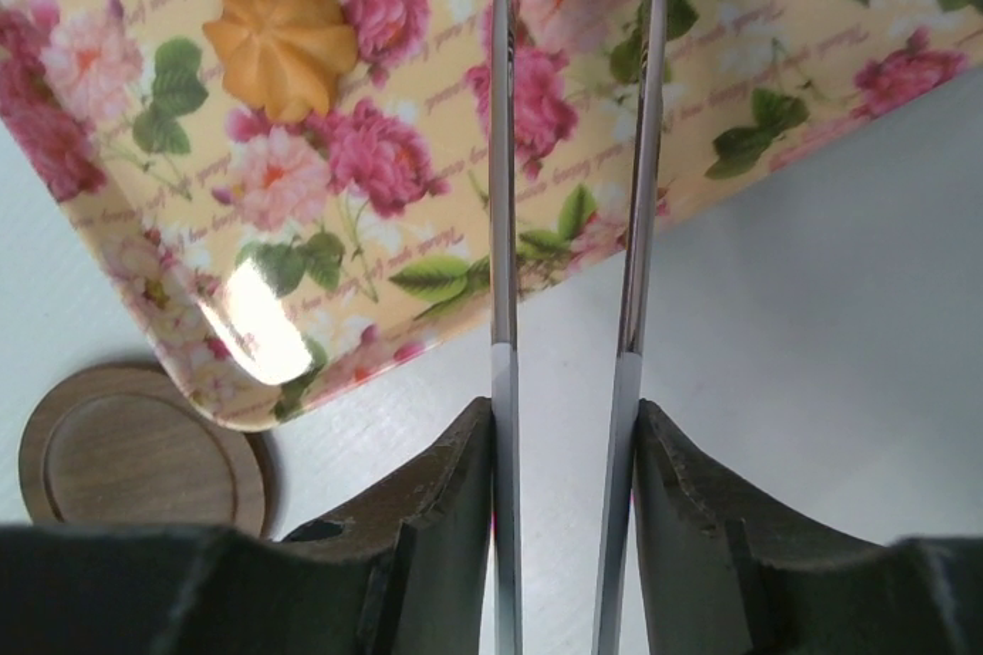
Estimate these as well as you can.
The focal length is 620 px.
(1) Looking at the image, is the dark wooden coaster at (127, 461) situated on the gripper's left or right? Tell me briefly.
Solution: Left, that's it.
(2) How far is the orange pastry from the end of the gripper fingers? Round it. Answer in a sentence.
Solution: The fingertips are 13cm from the orange pastry.
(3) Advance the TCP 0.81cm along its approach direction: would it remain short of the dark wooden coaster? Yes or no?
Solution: Yes
